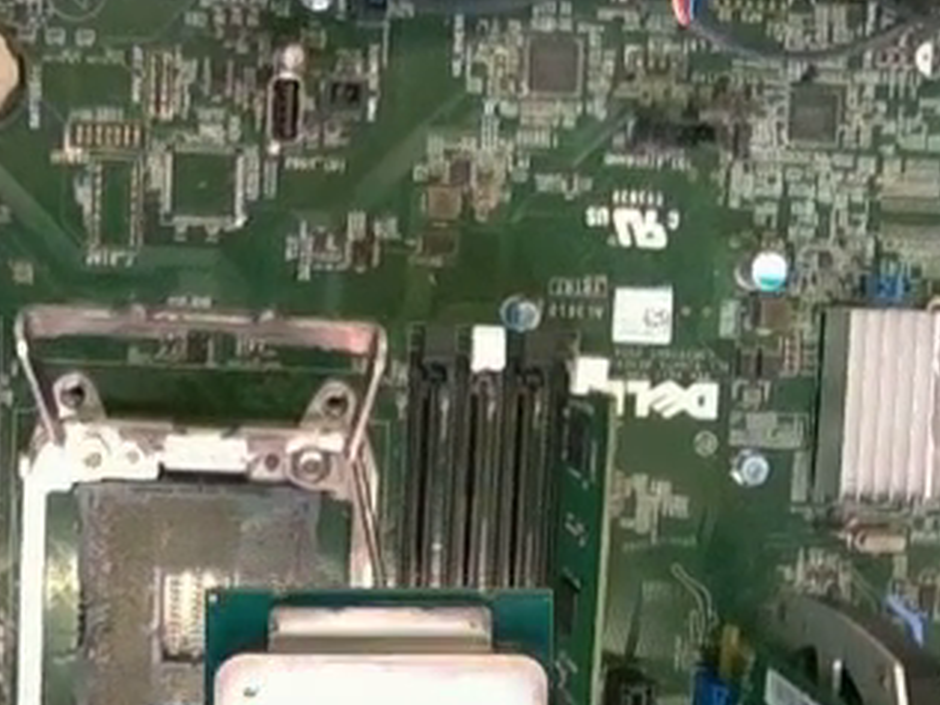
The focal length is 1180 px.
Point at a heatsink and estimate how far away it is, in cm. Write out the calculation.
Position in the image: (932, 394)
Endpoints: (929, 310), (929, 504)
Size in the image = 504 - 310 = 194 px
Real size ≈ 4.3 cm
Depth = focal length × real size / size in the image = 1180 × 4.3 / 194 = 26.2 cm
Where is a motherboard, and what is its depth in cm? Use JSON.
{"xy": [206, 275], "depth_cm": 25.5}
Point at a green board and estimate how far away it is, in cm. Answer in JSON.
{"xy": [569, 165], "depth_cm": 25.8}
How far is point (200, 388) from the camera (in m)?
0.257
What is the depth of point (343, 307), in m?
0.257
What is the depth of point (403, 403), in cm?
25.9
